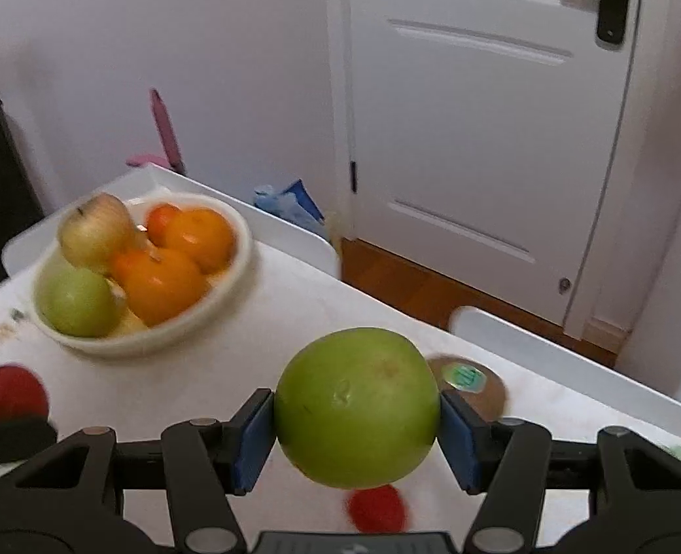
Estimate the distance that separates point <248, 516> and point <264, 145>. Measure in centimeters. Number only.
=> 114.8
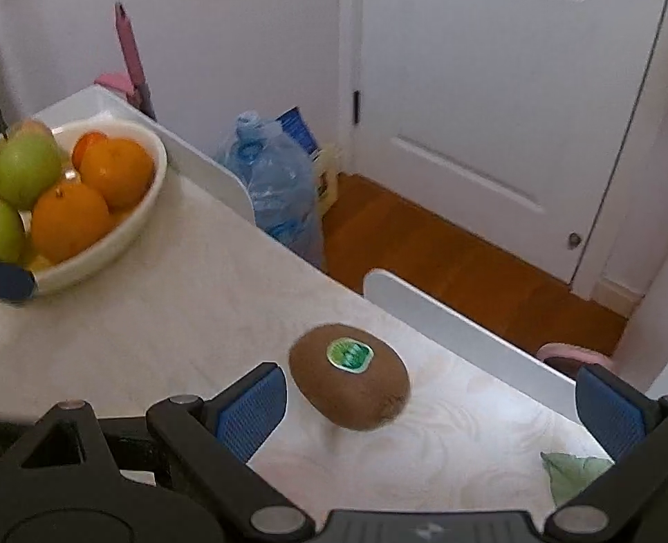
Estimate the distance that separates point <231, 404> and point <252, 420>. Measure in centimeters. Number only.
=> 0.9
